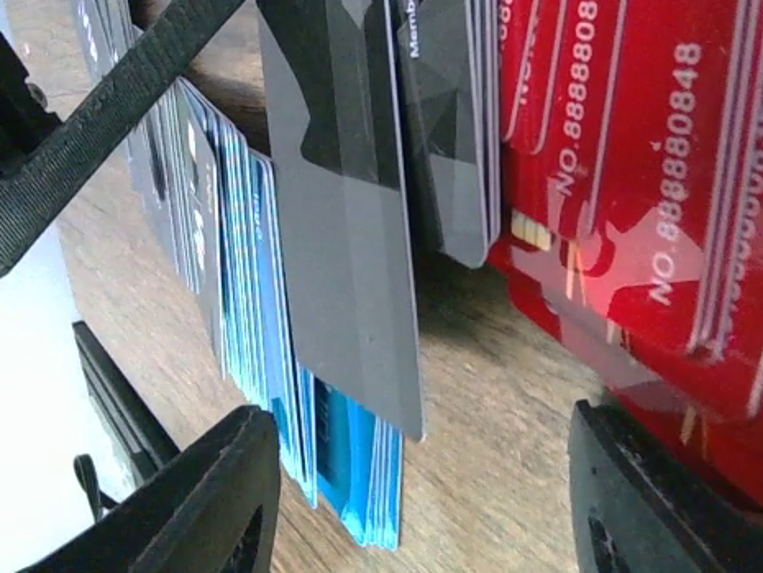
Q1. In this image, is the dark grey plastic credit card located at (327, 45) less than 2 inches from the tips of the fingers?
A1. no

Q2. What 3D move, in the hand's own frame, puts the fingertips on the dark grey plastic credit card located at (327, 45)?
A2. 0.7 inches left, 2.0 inches up and 1.6 inches forward

